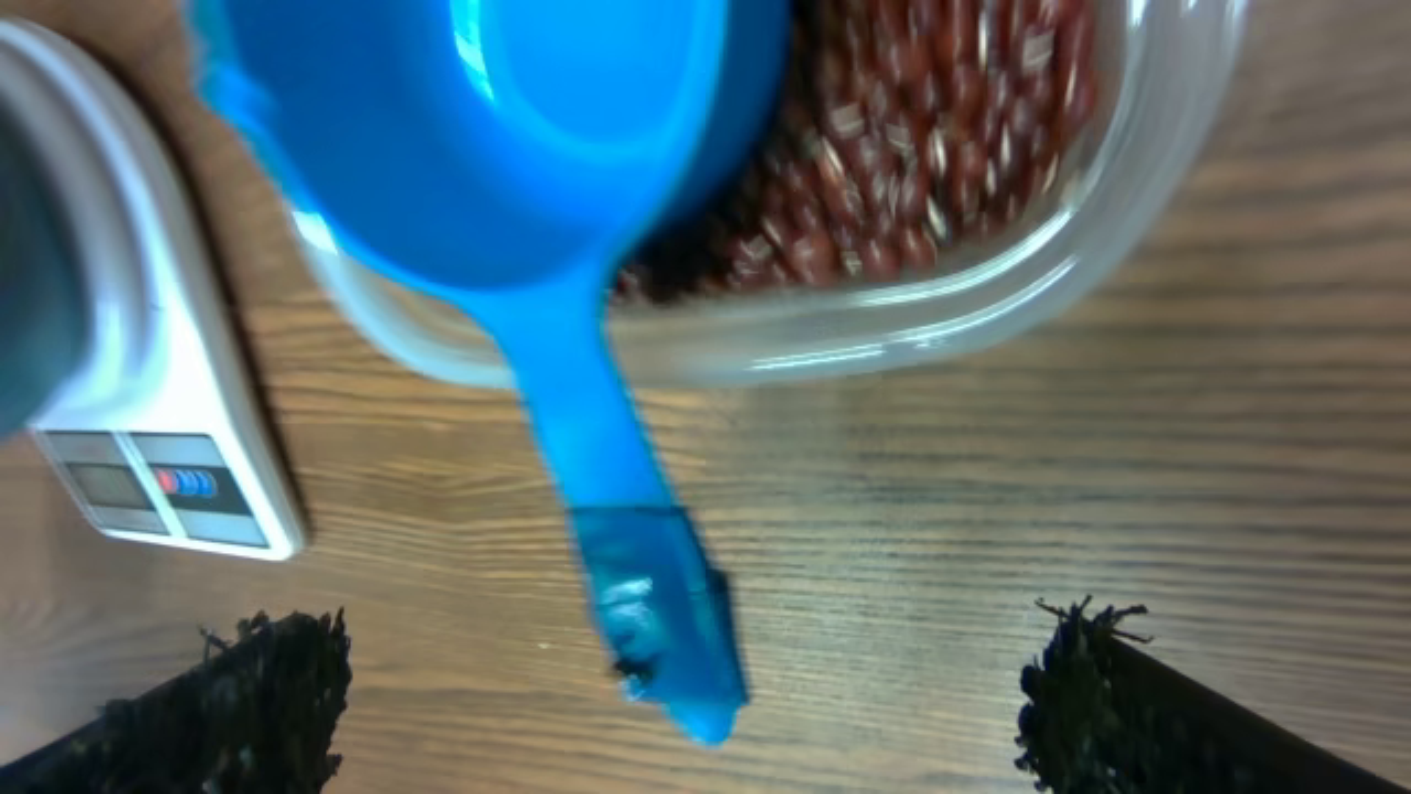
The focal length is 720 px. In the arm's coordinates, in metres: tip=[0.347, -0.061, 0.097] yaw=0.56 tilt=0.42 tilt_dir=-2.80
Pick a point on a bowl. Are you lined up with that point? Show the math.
Bowl: at (741, 340)
Going straight down, the gripper lands at: (863, 403)
Offset right in the image: about -0.010 m
Offset up in the image: about 0.032 m
Image right, in the arm's axes = (cos(yaw), sin(yaw)) = (cos(0.56), sin(0.56)) = (0.847, 0.531)
Image up, in the arm's axes = (-sin(yaw), cos(yaw)) = (-0.531, 0.847)
Move = offset right * image right + offset up * image up = -0.010 * (0.847, 0.531) + 0.032 * (-0.531, 0.847) = (-0.025, 0.022) m
New position = tip + move = (0.347, -0.061) + (-0.025, 0.022) = (0.322, -0.039) m
Length of the move = sqrt((-0.025)^2 + 0.022^2) = 0.033 m
Lined up (within 0.02 m)? 0.033 >= 0.02, so no
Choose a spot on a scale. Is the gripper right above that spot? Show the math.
Scale: at (155, 440)
Going straight down, the gripper lands at: (863, 403)
Offset right in the image: about -0.289 m
Offset up in the image: about -0.052 m
Image right, in the arm's axes = (cos(yaw), sin(yaw)) = (cos(0.56), sin(0.56)) = (0.847, 0.531)
Image up, in the arm's axes = (-sin(yaw), cos(yaw)) = (-0.531, 0.847)
Move = offset right * image right + offset up * image up = -0.289 * (0.847, 0.531) + (-0.052) * (-0.531, 0.847) = (-0.217, -0.198) m
New position = tip + move = (0.347, -0.061) + (-0.217, -0.198) = (0.130, -0.259) m
Length of the move = sqrt((-0.217)^2 + (-0.198)^2) = 0.294 m
Lined up (within 0.02 m)? 0.294 >= 0.02, so no
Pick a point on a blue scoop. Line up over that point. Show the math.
Blue scoop: at (492, 133)
Going straight down, the gripper lands at: (863, 403)
Offset right in the image: about -0.070 m
Offset up in the image: about 0.067 m
Image right, in the arm's axes = (cos(yaw), sin(yaw)) = (cos(0.56), sin(0.56)) = (0.847, 0.531)
Image up, in the arm's axes = (-sin(yaw), cos(yaw)) = (-0.531, 0.847)
Move = offset right * image right + offset up * image up = -0.070 * (0.847, 0.531) + 0.067 * (-0.531, 0.847) = (-0.095, 0.020) m
New position = tip + move = (0.347, -0.061) + (-0.095, 0.020) = (0.252, -0.041) m
Length of the move = sqrt((-0.095)^2 + 0.020^2) = 0.097 m
Lined up to begin with (within 0.02 m)? 0.097 >= 0.02, so no
